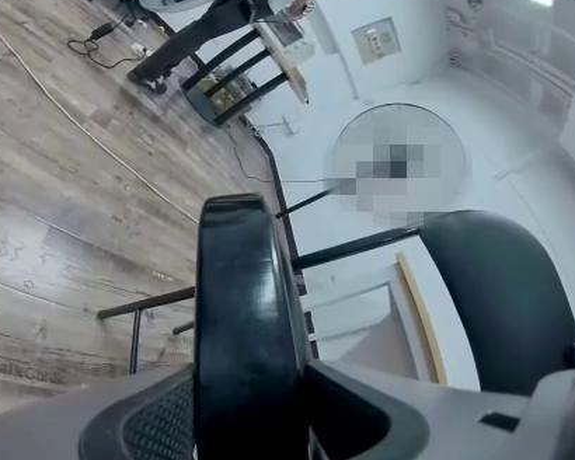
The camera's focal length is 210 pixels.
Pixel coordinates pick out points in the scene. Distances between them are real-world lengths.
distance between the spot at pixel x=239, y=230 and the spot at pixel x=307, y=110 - 319 cm
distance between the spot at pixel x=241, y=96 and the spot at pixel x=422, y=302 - 262 cm
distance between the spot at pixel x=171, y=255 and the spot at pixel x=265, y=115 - 259 cm
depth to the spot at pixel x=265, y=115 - 274 cm
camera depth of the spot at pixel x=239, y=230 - 10 cm
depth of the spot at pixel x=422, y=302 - 57 cm
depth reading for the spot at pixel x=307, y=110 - 281 cm
